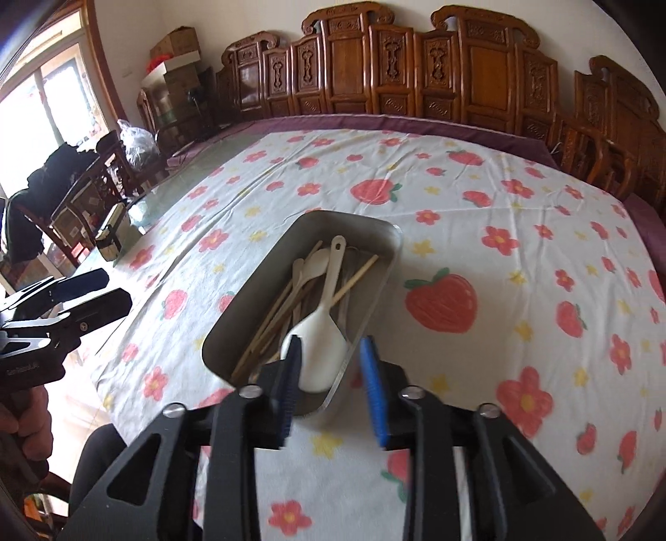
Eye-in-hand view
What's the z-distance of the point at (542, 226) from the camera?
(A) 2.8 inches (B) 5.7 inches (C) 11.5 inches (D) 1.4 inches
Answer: C
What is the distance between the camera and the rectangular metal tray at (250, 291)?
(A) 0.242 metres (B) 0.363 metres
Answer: A
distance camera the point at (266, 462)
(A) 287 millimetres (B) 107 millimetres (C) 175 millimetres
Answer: C
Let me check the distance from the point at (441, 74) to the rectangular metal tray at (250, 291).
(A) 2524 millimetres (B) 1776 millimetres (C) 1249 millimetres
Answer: C
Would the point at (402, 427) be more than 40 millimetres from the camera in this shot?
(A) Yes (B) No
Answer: A
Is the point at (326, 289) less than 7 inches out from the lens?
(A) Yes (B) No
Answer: B
